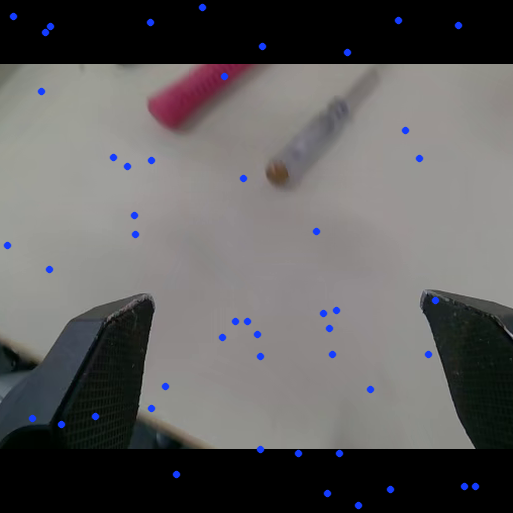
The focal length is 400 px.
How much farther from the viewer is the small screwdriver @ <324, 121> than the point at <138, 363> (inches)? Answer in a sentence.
From the camera, the small screwdriver @ <324, 121> is more distant than the point at <138, 363> by 6.0 inches.
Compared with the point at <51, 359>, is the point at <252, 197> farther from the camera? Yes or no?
yes
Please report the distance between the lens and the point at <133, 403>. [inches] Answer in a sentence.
Relative to the camera, the point at <133, 403> sits at a depth of 3.2 inches.
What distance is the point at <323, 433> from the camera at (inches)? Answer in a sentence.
The point at <323, 433> is at a depth of 6.5 inches.
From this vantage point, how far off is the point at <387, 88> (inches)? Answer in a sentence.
The point at <387, 88> appears at a camera distance of 10.2 inches.
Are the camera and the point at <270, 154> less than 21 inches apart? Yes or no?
yes
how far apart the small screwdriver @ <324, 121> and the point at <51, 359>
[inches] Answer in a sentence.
Between the small screwdriver @ <324, 121> and the point at <51, 359>, the distance is 8.4 inches.
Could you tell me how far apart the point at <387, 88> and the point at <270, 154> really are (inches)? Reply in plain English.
Straight-line distance, the point at <387, 88> to the point at <270, 154>: 3.6 inches.
